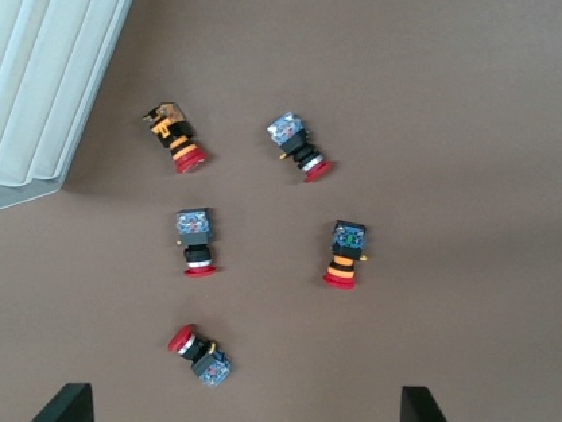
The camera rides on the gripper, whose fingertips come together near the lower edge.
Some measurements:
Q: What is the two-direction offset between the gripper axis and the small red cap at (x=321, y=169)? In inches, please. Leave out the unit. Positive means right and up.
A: 2.3, 3.2
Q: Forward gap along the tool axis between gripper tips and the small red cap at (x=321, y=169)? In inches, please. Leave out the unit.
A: 17.2
